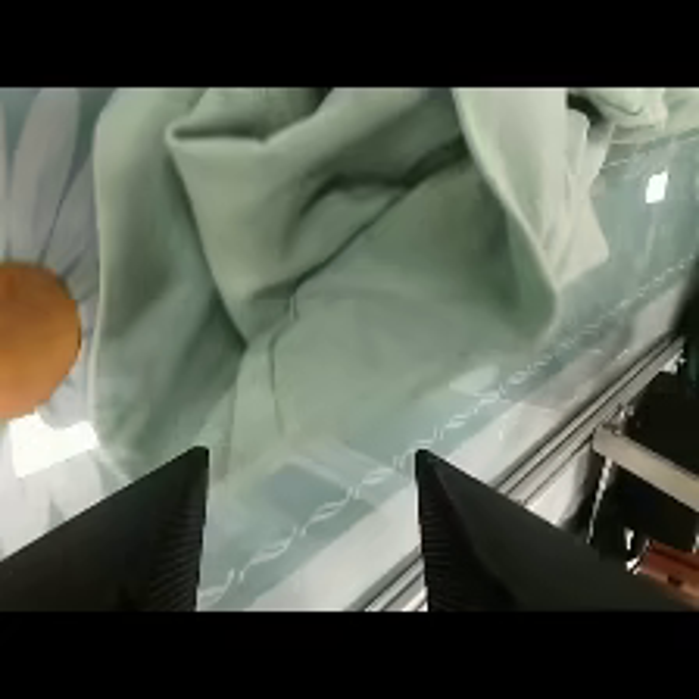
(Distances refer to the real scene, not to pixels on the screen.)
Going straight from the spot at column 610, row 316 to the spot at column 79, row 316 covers 434 millimeters.
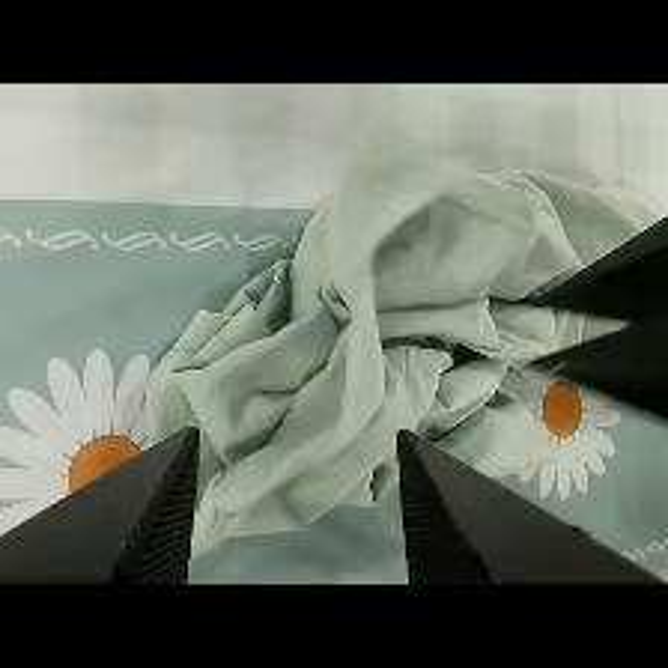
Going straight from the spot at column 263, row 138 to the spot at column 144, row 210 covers 81 millimeters.
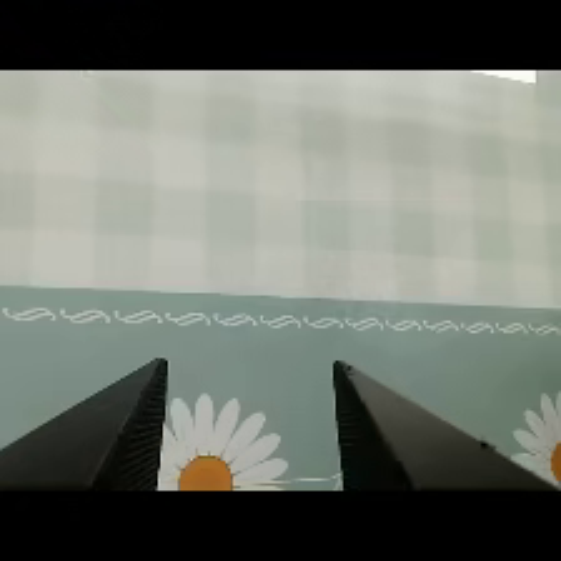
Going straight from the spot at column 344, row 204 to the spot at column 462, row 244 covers 112 millimeters.
